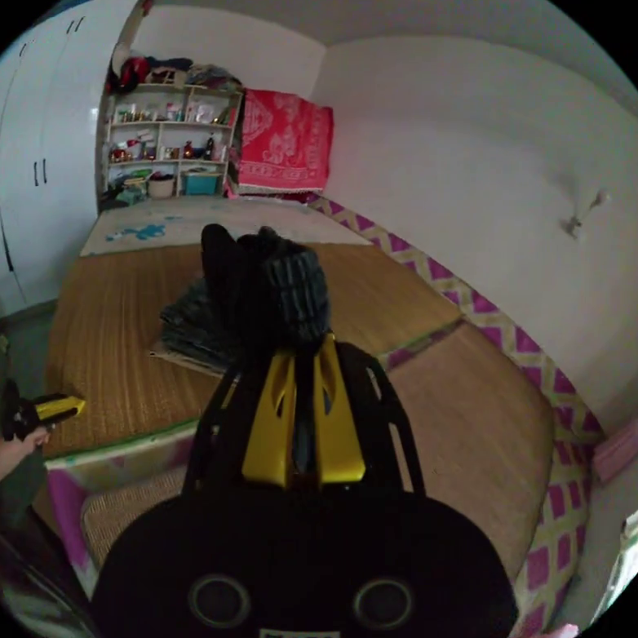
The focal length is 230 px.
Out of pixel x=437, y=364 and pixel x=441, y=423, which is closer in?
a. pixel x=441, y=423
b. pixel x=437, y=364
a. pixel x=441, y=423
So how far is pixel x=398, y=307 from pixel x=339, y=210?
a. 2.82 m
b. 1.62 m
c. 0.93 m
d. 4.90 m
b. 1.62 m
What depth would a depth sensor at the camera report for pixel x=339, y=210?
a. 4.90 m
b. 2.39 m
b. 2.39 m
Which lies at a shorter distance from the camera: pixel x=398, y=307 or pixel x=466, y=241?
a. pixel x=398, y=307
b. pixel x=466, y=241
a. pixel x=398, y=307
